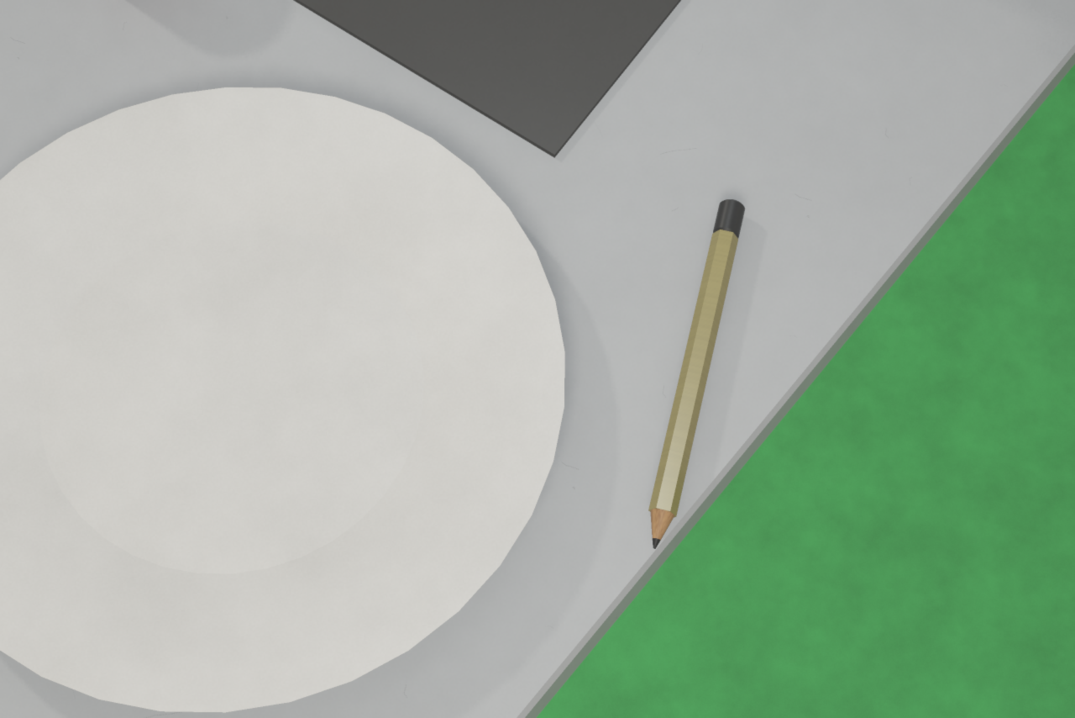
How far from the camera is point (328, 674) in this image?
1.919 ft

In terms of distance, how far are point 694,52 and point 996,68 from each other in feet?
0.419

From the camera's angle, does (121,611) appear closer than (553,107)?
Yes

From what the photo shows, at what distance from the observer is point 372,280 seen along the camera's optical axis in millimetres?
664

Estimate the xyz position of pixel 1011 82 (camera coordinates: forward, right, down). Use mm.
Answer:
(708, 200, -116)

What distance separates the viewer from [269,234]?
67.2 centimetres

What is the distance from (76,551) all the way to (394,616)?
0.121 meters

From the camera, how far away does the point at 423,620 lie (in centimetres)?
59.3

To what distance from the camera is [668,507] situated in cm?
61.9

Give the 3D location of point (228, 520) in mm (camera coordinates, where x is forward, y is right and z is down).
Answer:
(622, -115, 60)

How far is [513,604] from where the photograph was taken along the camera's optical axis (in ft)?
2.015

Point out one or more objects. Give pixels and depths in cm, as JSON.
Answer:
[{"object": "pencil", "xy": [694, 368], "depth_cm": 64.2}]

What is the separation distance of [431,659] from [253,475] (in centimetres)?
9.7

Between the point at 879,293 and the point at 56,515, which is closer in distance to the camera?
the point at 56,515

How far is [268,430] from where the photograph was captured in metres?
0.637

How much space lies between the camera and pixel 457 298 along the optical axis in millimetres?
654

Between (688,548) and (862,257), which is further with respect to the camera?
(688,548)

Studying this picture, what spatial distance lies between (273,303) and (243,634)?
5.30 inches
